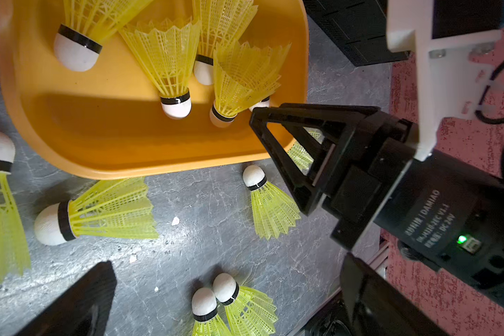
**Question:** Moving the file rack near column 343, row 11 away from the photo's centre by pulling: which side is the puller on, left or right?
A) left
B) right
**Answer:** B) right

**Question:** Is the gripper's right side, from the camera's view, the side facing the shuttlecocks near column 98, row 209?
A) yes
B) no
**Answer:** B) no

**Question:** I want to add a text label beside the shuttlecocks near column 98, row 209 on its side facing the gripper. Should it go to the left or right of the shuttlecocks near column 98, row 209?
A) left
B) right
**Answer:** B) right

